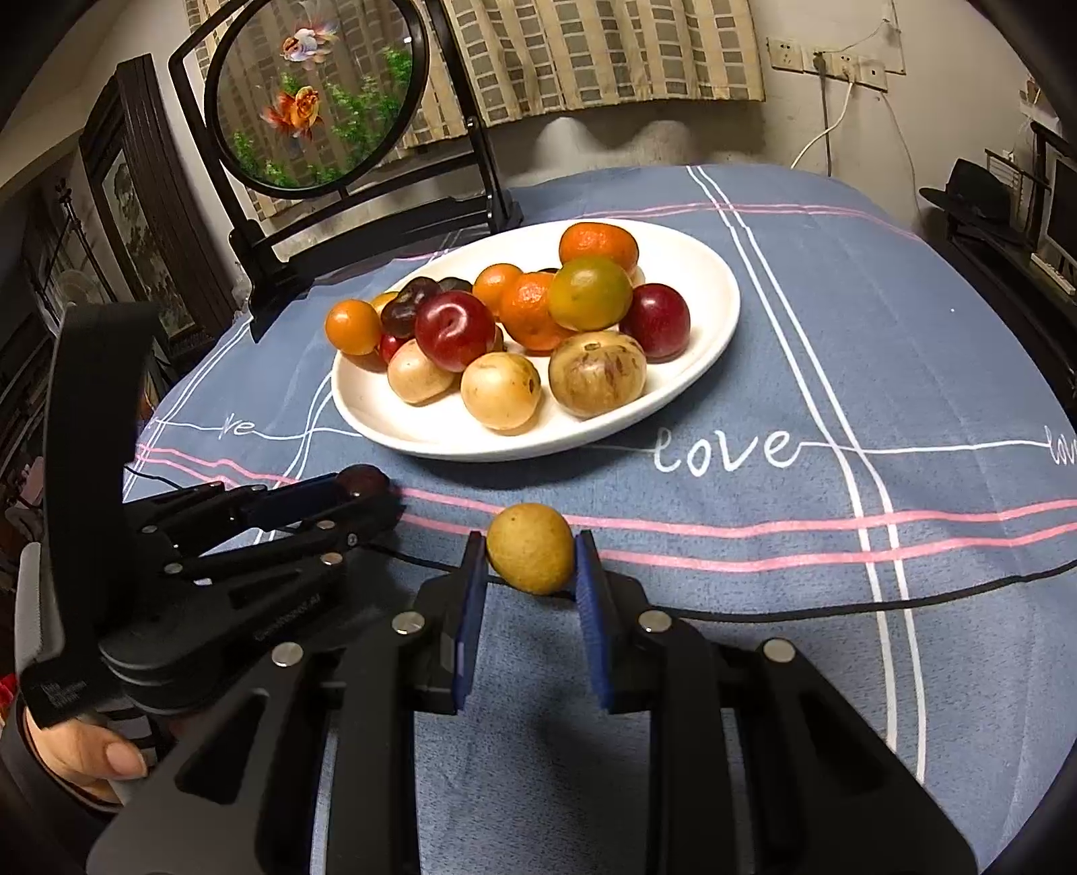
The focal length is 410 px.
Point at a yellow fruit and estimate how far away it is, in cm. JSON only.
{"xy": [529, 539], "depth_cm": 11.0}
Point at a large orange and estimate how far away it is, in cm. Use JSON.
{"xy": [529, 323], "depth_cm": 21.9}
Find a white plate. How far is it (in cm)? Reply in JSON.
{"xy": [439, 429], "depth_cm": 21.6}
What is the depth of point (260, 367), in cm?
36.5
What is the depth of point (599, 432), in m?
0.16
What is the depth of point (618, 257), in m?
0.20
